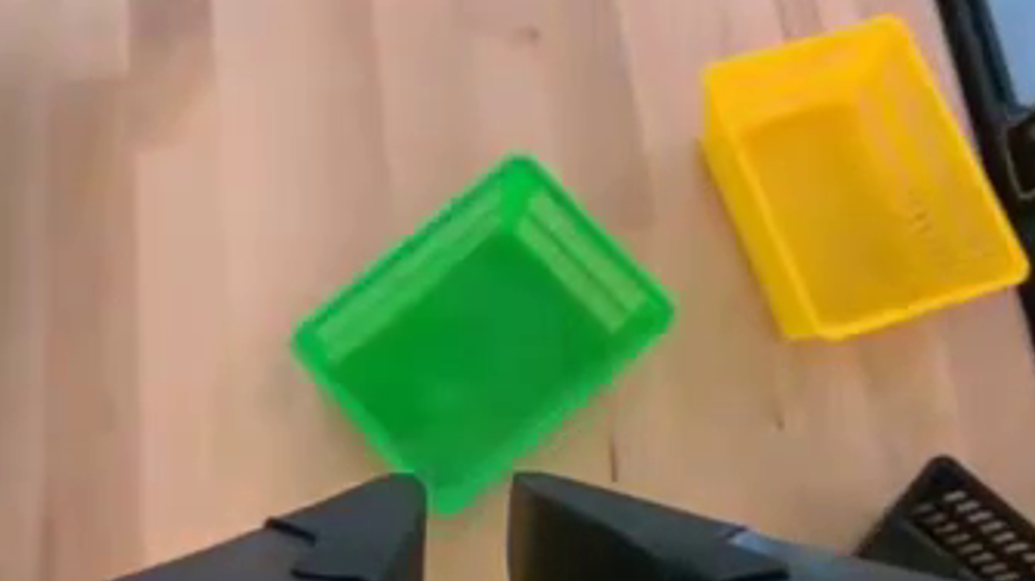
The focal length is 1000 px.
Query: camera to the yellow basket @ (875, 233) distance pls
1. 78.9 cm 2. 112.4 cm 3. 55.5 cm 4. 39.0 cm
Result: 3
Query: Tell me the width of the yellow basket @ (875, 233) in the real world.
1. 26.6 cm 2. 39.4 cm 3. 18.0 cm 4. 12.1 cm
Result: 4
